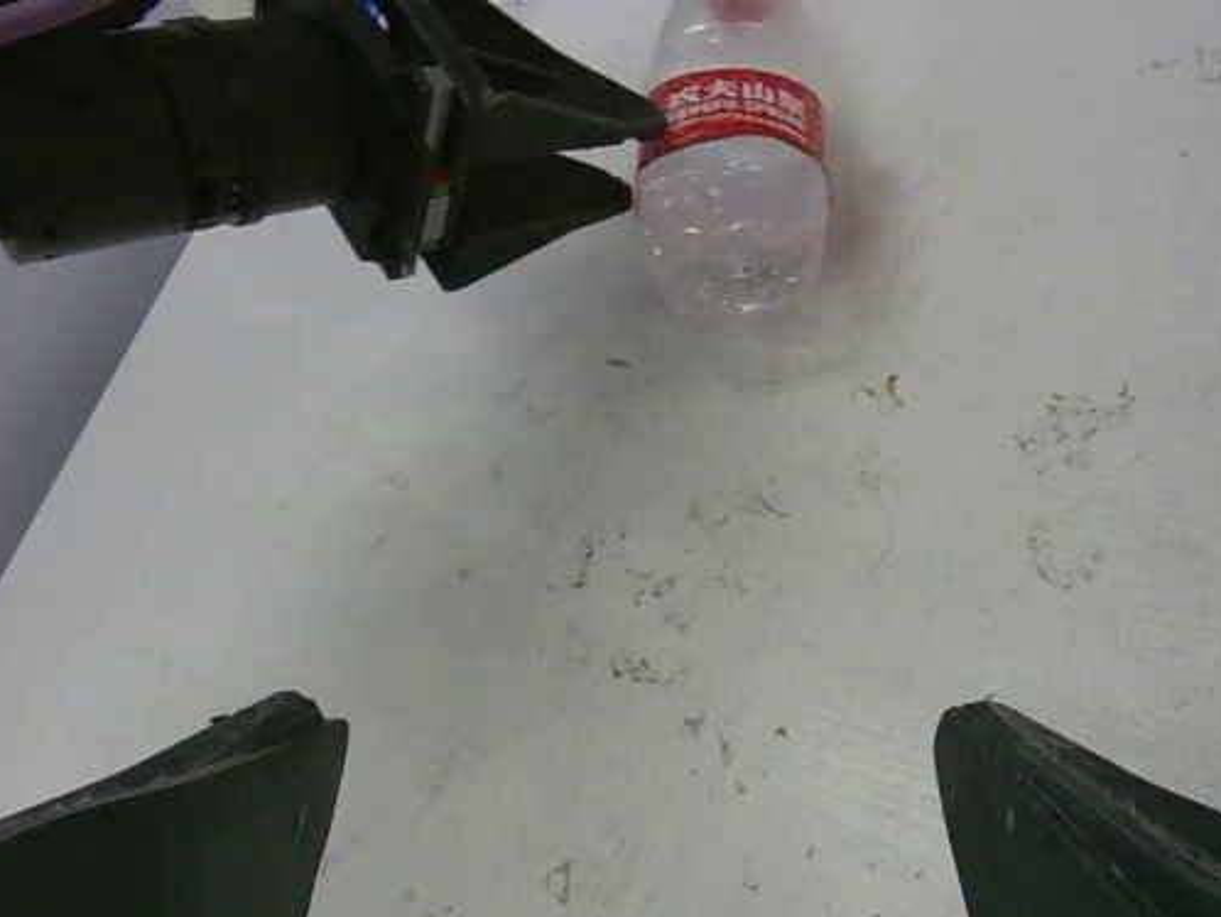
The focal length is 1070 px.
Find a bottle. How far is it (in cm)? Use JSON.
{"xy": [731, 182], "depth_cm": 36.2}
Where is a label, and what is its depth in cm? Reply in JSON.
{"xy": [719, 104], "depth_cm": 37.2}
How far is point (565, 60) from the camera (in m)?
0.351
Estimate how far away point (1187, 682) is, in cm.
29.5
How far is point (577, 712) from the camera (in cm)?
39.5
